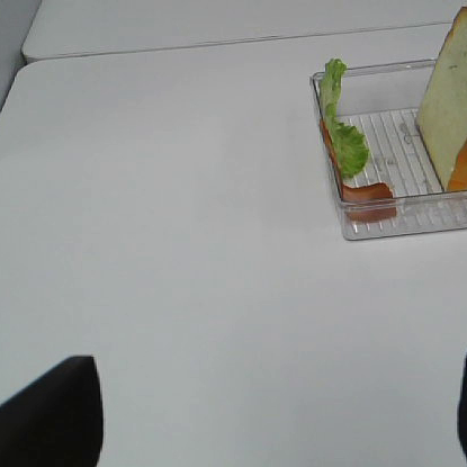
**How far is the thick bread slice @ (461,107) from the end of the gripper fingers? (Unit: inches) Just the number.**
15.8

